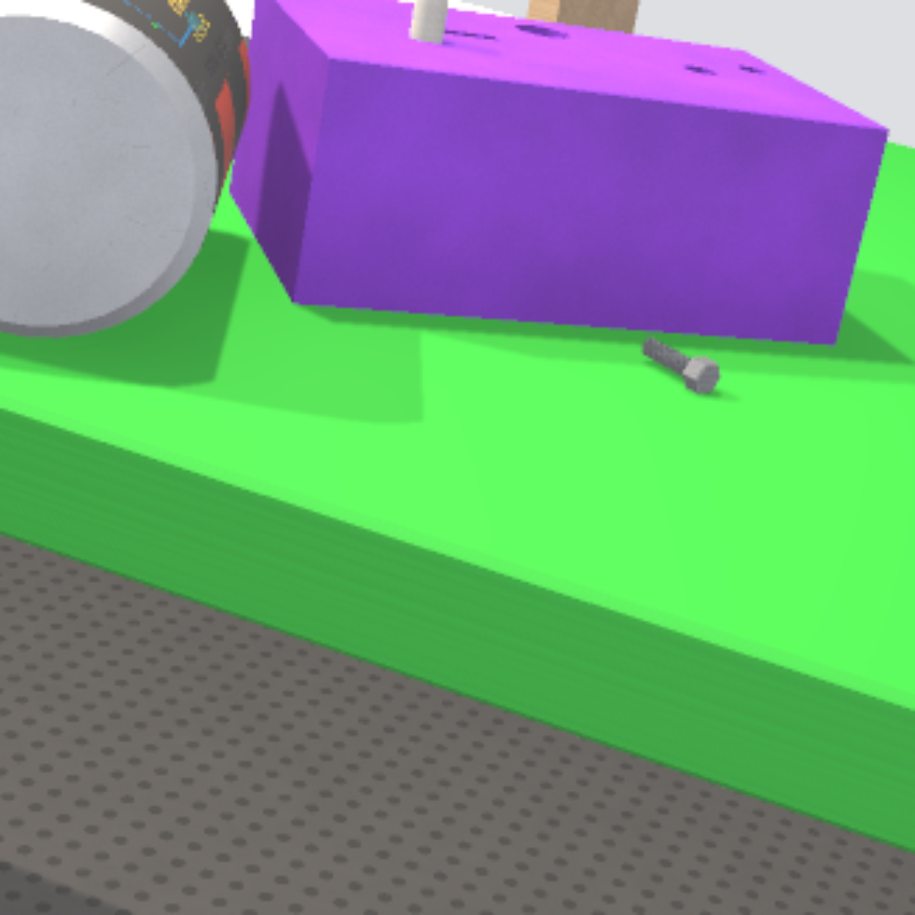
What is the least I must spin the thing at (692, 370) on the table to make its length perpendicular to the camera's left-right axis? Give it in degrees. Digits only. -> 40
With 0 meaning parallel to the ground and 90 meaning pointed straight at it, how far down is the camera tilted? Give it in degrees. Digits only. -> 22
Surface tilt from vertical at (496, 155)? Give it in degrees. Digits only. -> 0
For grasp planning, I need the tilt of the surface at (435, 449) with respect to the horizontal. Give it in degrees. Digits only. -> 0
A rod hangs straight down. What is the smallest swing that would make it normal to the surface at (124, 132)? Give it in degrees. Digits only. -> 90
